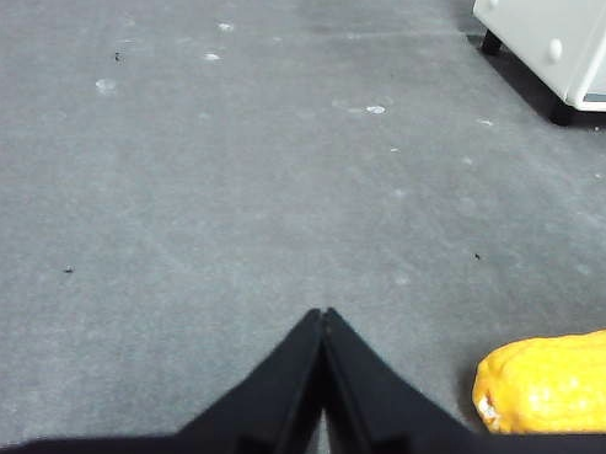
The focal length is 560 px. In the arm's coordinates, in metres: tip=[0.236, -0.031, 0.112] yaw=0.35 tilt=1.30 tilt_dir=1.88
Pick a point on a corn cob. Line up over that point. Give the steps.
Corn cob: pixel (595, 380)
Where the gripper would land: below the image
Offset right in the image ≈ 0.112 m
Offset up in the image ≈ 0.053 m
Image right, in the arm's axes = (cos(yaw), sin(yaw)) = (cos(0.35), sin(0.35)) = (0.939, 0.343)
Image up, in the arm's axes = (-sin(yaw), cos(yaw)) = (-0.343, 0.939)
Move = offset right × image right + offset up × image up = 0.112 × (0.939, 0.343) + 0.053 × (-0.343, 0.939) = (0.087, 0.088) m
New position = tip + move = (0.236, -0.031) + (0.087, 0.088) = (0.323, 0.057) m
Length of the move = √(0.087² + 0.088²) = 0.124 m
Already lined up (within 0.02 m)? 0.124 ≥ 0.02, so no
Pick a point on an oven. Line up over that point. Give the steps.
Oven: pixel (583, 5)
Where the gripper would land: below the image
Offset right in the image ≈ 0.197 m
Offset up in the image ≈ 0.355 m
Image right, in the arm's axes = (cos(yaw), sin(yaw)) = (cos(0.35), sin(0.35)) = (0.939, 0.343)
Image up, in the arm's axes = (-sin(yaw), cos(yaw)) = (-0.343, 0.939)
Move = offset right × image right + offset up × image up = 0.197 × (0.939, 0.343) + 0.355 × (-0.343, 0.939) = (0.063, 0.401) m
New position = tip + move = (0.236, -0.031) + (0.063, 0.401) = (0.299, 0.370) m
Length of the move = √(0.063² + 0.401²) = 0.406 m
Already lined up (within 0.02 m)? 0.406 ≥ 0.02, so no
